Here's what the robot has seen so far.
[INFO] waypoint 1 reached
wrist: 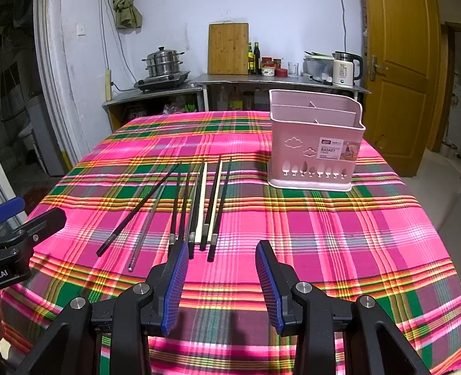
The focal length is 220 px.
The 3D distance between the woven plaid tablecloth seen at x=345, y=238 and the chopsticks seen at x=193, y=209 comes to 21.2 centimetres.
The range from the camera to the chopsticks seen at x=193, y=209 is 30.6 centimetres.
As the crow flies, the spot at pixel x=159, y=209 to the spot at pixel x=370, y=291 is 30.5 centimetres.
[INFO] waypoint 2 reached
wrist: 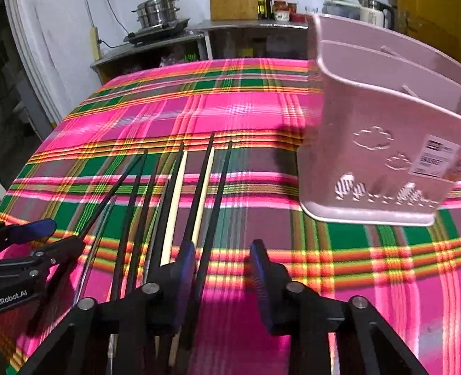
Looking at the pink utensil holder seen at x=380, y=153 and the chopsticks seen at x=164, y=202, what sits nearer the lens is the pink utensil holder.
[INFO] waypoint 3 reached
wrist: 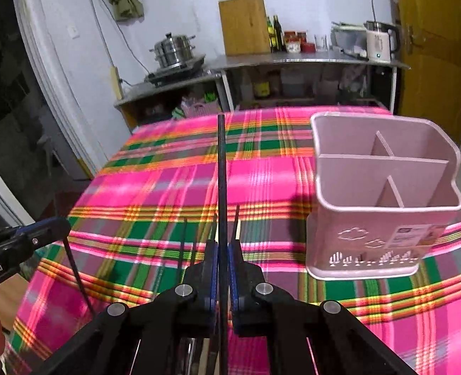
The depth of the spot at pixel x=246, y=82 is 136.3 centimetres.
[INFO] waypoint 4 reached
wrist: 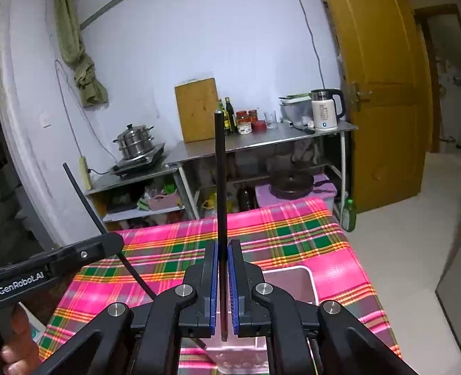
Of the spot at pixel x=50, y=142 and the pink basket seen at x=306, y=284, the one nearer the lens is the pink basket seen at x=306, y=284.
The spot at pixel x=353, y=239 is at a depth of 129.3 centimetres.
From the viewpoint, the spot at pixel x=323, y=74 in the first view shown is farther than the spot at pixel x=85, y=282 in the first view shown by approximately 112.1 centimetres.
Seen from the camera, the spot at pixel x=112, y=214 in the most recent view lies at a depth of 144.9 centimetres.
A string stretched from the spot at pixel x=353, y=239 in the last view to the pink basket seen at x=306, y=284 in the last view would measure 129.3 centimetres.
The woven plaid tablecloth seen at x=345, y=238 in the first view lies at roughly 25.1 centimetres from the camera.
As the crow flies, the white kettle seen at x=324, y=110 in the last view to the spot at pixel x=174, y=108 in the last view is 106.5 centimetres.
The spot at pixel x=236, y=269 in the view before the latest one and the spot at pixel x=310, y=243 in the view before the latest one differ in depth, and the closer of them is the spot at pixel x=236, y=269 in the view before the latest one.
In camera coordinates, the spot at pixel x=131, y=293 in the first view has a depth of 7.0 centimetres.
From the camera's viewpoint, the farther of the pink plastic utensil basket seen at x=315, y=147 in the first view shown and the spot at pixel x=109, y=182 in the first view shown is the spot at pixel x=109, y=182 in the first view shown.
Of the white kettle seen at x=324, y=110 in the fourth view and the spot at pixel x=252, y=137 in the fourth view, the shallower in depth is the white kettle seen at x=324, y=110 in the fourth view.
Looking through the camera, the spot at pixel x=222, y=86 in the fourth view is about 147.2 centimetres away.
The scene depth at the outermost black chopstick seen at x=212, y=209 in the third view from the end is 17.7 centimetres.
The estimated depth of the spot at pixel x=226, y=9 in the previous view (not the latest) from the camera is 111.9 centimetres.
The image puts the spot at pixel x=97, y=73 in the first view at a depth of 114.7 centimetres.
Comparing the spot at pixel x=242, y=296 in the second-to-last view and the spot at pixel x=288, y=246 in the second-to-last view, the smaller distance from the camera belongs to the spot at pixel x=242, y=296 in the second-to-last view.
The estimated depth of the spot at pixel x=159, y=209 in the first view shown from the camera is 31.5 centimetres.
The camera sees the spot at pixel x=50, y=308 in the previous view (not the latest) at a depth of 21.6 centimetres.
